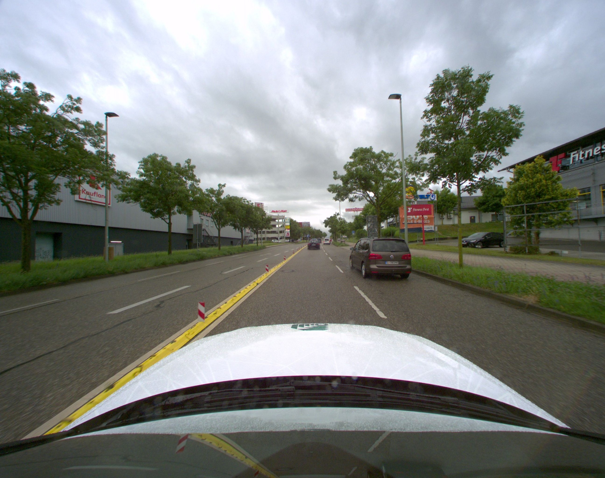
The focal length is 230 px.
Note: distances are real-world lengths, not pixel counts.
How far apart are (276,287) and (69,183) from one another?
630 inches

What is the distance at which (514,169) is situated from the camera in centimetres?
1510

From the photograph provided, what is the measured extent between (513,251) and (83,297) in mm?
21011

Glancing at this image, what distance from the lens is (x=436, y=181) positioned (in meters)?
9.43

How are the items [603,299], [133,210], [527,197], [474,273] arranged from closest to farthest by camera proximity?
[603,299], [474,273], [527,197], [133,210]

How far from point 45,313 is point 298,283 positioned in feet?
21.2

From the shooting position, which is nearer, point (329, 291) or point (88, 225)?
point (329, 291)

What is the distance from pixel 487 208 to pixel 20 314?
5630 centimetres

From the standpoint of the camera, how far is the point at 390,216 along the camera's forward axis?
5677 centimetres

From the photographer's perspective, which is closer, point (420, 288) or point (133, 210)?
point (420, 288)

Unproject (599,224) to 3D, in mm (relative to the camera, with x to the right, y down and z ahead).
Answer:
(28288, -1261, 21847)

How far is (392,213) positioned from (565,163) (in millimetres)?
31484

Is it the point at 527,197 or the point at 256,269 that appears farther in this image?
the point at 527,197

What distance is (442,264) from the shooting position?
366 inches

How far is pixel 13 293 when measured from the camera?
27.5 feet

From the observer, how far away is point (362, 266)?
897 centimetres

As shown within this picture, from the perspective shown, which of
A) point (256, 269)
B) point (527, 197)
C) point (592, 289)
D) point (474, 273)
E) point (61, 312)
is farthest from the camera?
point (527, 197)

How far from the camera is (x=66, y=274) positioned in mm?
10693

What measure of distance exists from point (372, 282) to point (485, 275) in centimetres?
332

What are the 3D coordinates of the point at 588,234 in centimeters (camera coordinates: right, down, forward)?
(2839, -26, 2278)

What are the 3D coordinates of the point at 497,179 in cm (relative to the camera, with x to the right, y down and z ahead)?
(714, -216, 847)

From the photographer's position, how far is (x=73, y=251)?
24107mm

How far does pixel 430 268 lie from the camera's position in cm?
946
